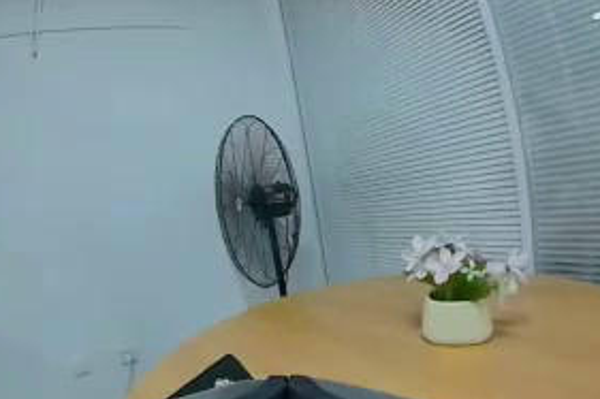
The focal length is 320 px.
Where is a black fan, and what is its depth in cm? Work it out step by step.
Location: (255, 182)
Endpoints: (258, 118), (258, 284)
Size in pixels = 284 - 118 = 166 px
Actual size ≈ 76.6 cm
Depth = focal length · actual size / size in pixels = 320 · 76.6 / 166 = 147.7 cm
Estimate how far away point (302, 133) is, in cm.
174.1
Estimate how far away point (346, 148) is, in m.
1.446
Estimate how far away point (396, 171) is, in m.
1.223
